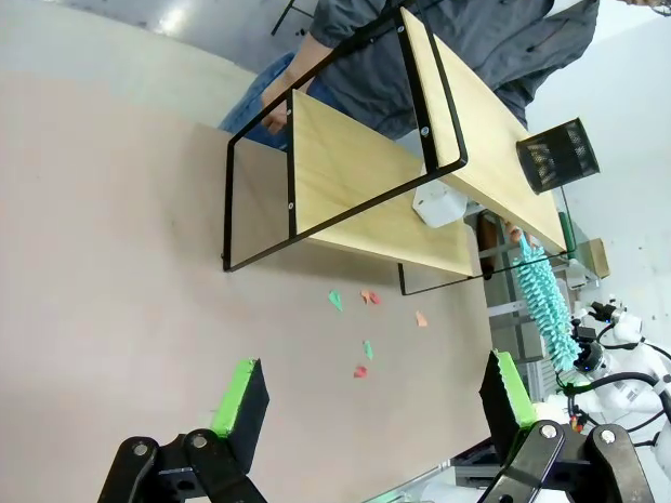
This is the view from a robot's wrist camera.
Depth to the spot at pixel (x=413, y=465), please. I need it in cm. about 68.0 cm
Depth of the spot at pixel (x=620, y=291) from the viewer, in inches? about 106.5 in
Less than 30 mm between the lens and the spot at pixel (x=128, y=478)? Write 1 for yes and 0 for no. 0
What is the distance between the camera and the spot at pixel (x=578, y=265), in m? about 1.871 m
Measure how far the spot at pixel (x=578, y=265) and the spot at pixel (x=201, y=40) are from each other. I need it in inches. about 90.5 in
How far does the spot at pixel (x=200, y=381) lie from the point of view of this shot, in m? about 0.455 m
